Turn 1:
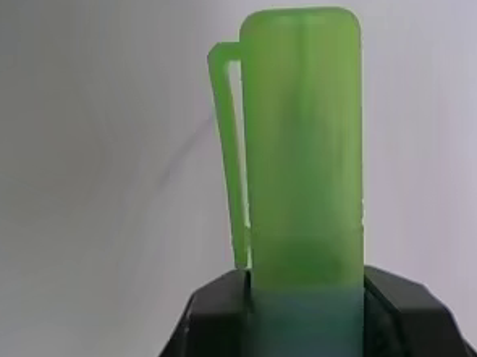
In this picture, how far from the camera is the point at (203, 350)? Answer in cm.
6.8 centimeters.
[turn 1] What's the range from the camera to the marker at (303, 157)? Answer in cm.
8.0 centimeters.
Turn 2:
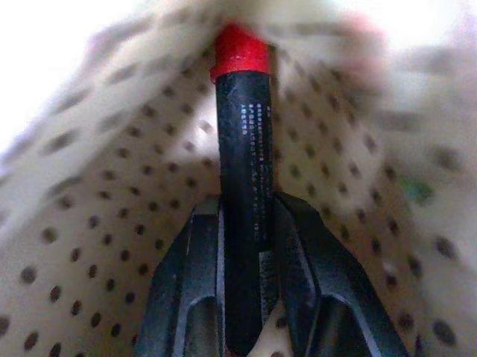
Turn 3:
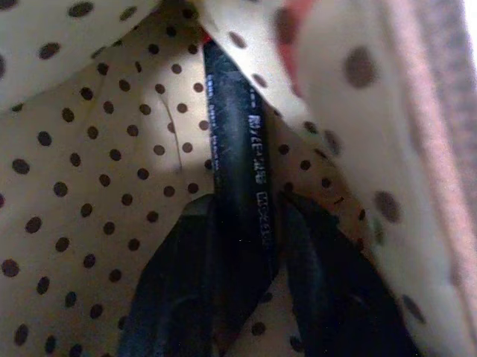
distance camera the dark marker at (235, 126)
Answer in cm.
9.5 centimeters.
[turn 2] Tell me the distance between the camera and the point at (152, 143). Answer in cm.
10.7 centimeters.
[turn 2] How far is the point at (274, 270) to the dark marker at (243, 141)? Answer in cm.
4.2 centimeters.
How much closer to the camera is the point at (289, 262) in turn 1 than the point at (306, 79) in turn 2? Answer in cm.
2.1 centimeters.
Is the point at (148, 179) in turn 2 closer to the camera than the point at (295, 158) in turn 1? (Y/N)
N.
